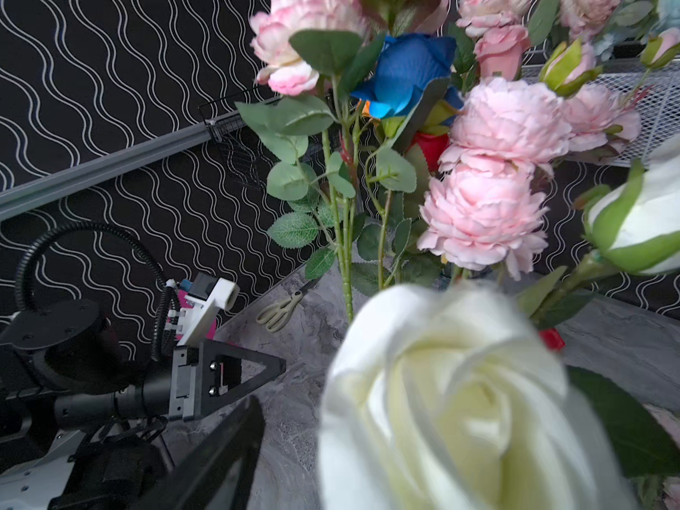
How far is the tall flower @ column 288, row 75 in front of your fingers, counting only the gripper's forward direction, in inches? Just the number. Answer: 5.0
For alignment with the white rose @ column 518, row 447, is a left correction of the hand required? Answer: no
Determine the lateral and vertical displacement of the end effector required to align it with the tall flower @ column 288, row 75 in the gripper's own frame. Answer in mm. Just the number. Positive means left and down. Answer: +47, -96
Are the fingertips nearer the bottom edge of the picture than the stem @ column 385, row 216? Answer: yes
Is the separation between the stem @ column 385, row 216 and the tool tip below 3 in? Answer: no
